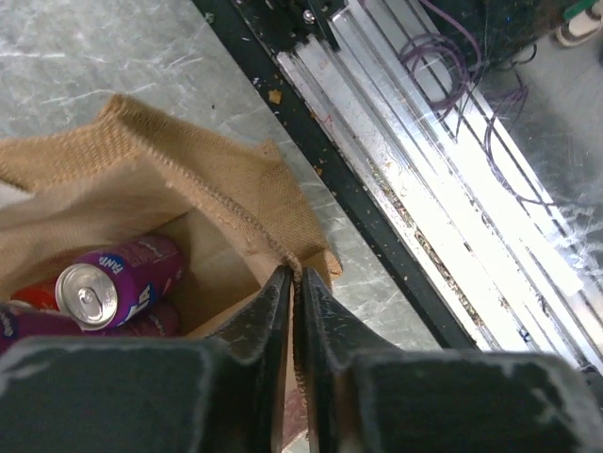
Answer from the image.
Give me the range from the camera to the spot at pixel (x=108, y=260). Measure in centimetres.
I'd estimate 29.0cm.
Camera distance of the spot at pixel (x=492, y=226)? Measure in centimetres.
It's about 34.9cm away.
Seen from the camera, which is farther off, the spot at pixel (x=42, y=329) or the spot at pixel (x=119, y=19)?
Looks like the spot at pixel (x=119, y=19).
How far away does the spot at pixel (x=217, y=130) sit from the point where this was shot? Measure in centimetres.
Close to 36.9cm.
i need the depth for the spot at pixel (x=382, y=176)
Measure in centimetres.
About 35.6cm from the camera.
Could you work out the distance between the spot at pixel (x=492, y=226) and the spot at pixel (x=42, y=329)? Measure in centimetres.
About 36.1cm, straight-line.
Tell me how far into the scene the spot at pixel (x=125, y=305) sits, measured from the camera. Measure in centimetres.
It's 29.1cm away.
